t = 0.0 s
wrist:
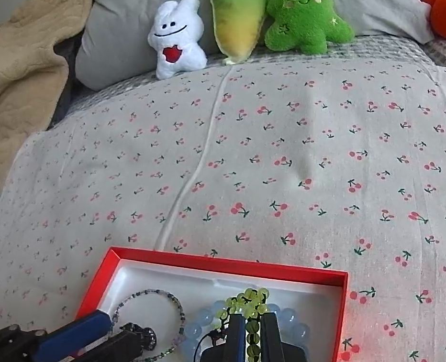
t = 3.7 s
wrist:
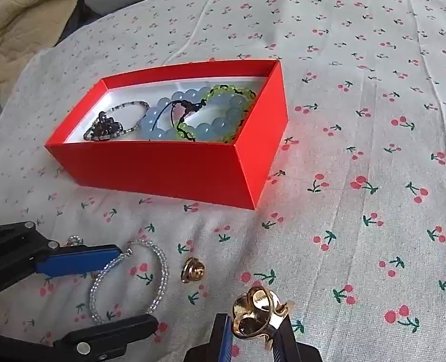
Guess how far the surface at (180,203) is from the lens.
about 203 mm
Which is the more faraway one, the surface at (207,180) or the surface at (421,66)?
the surface at (421,66)
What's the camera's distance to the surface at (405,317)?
about 112 mm
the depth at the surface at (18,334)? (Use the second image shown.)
about 167 mm
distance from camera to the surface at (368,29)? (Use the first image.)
about 530 mm
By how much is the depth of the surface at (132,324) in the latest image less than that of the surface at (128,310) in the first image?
57 mm
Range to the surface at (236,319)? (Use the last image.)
about 116 mm
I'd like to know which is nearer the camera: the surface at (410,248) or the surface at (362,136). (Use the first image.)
the surface at (410,248)
